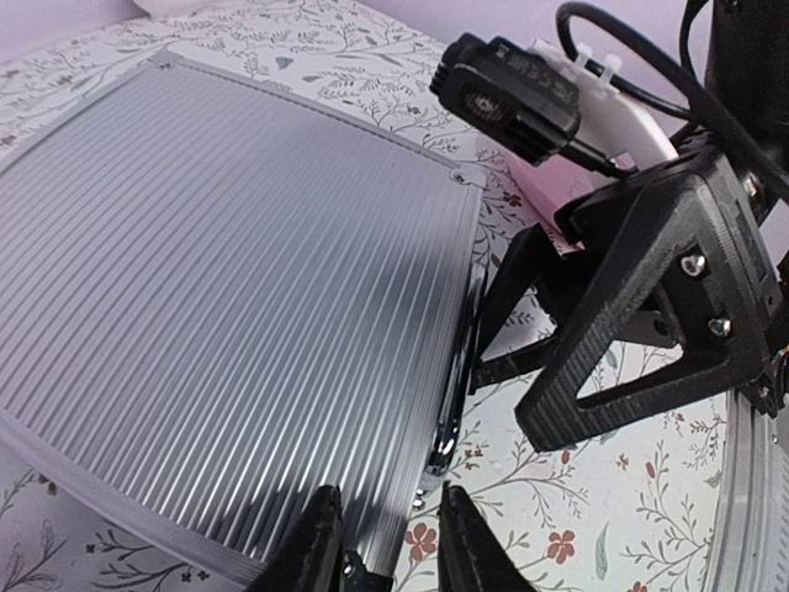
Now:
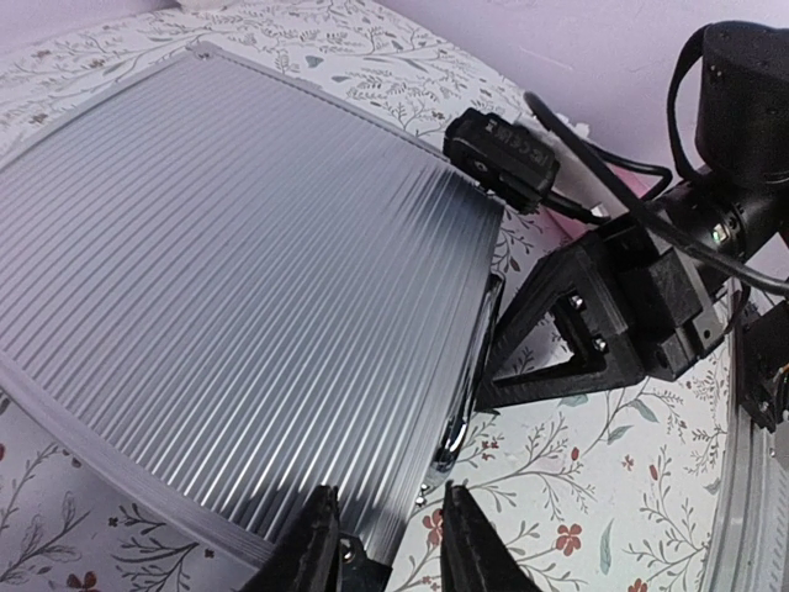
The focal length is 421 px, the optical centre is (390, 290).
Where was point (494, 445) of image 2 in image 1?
[478, 454]
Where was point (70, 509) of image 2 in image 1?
[49, 538]
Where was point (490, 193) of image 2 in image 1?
moved
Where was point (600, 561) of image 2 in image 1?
[596, 567]
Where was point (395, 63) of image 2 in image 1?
[368, 59]
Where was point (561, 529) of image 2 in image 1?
[553, 537]
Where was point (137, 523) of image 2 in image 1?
[114, 549]
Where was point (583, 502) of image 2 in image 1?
[576, 507]
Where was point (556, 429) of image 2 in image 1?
hidden
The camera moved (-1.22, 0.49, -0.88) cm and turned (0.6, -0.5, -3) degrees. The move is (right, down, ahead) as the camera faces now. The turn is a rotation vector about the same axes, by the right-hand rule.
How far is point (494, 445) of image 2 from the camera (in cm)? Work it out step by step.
Match in image 1: (478, 454)
Lens distortion: too large to triangulate
Estimated depth ≈ 19.2 cm
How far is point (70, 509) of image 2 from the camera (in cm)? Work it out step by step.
Match in image 1: (49, 538)
Lens distortion: too large to triangulate
Estimated depth ≈ 11.2 cm
